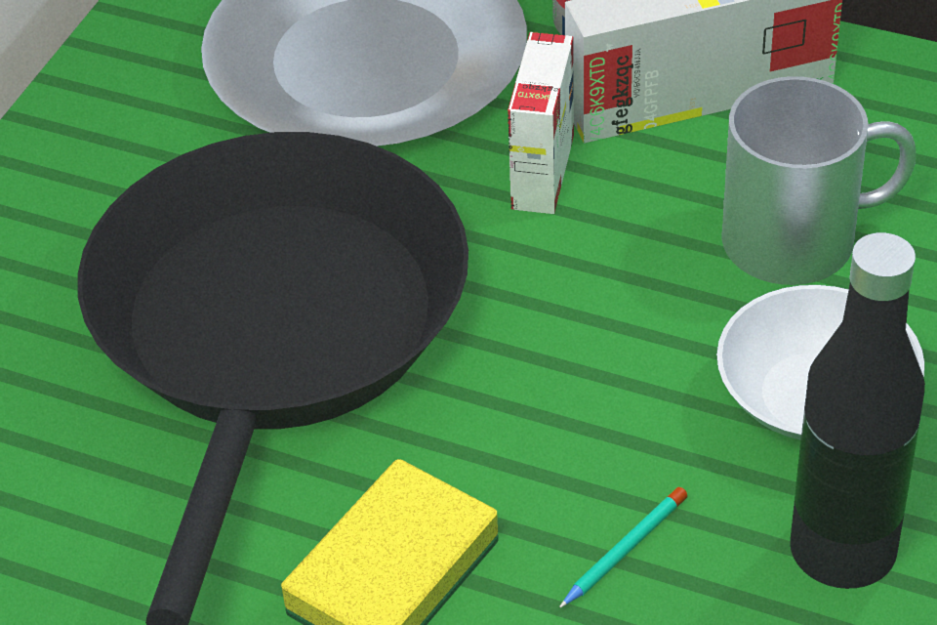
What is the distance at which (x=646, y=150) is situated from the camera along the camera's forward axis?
146.5 cm

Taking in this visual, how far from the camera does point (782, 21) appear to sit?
1.447 meters

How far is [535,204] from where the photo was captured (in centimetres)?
142.2

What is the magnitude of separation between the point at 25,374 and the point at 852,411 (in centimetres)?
52.3

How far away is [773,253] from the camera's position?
135.7cm

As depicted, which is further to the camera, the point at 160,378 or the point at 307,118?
the point at 307,118

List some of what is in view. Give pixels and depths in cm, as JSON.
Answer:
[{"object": "sponge", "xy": [392, 554], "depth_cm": 120.6}, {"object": "box", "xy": [688, 56], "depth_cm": 144.4}]

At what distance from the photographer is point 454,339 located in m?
1.353

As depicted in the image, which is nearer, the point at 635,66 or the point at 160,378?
the point at 160,378

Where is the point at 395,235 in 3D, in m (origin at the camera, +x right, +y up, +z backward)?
(-0.047, 0.049, -1.410)

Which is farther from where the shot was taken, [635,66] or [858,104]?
[635,66]

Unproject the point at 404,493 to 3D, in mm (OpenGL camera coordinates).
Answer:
(-36, -102, -1235)

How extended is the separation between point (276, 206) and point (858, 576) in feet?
1.521

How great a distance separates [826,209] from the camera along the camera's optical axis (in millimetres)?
1330

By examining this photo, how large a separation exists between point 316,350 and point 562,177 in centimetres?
21.5

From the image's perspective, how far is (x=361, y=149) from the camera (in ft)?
4.639

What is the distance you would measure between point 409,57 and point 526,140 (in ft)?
0.607

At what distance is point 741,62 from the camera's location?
1.461m
